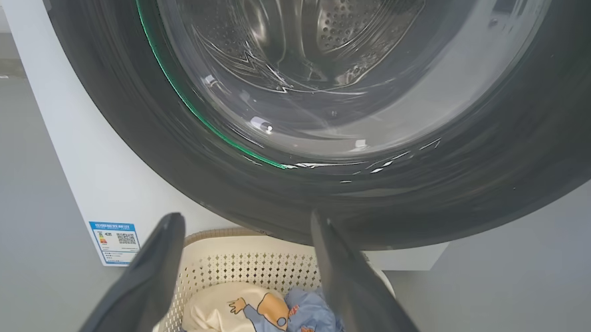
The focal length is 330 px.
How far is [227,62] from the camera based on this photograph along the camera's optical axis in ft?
1.182

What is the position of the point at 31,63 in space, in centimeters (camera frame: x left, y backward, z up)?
(26.9, -30.3, 10.5)

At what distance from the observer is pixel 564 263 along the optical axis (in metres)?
0.708

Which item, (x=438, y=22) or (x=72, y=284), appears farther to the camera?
(x=72, y=284)

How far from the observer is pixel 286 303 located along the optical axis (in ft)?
1.651

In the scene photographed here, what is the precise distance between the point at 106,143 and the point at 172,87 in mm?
129

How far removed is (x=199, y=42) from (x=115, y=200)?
25.7cm

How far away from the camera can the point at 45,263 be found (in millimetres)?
529

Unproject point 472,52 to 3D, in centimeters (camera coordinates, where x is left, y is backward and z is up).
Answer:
(-18.6, -36.7, 12.1)

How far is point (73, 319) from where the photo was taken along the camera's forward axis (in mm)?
470

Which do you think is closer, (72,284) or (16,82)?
(72,284)

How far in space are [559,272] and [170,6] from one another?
81.8cm

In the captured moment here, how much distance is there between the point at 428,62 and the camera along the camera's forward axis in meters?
0.376

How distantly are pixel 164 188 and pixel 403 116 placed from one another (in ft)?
1.041

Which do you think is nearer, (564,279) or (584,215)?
(564,279)

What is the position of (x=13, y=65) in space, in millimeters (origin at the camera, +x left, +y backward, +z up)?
(898, -937, 323)

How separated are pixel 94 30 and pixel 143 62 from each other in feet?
0.157

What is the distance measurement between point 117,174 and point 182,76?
178 mm

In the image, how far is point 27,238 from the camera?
55.8 cm

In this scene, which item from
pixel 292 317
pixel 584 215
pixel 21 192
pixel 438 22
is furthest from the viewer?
pixel 584 215

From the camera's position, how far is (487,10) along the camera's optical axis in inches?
13.45

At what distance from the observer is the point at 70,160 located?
15.28 inches

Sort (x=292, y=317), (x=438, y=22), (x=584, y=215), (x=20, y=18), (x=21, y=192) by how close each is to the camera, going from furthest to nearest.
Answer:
1. (x=584, y=215)
2. (x=21, y=192)
3. (x=292, y=317)
4. (x=438, y=22)
5. (x=20, y=18)
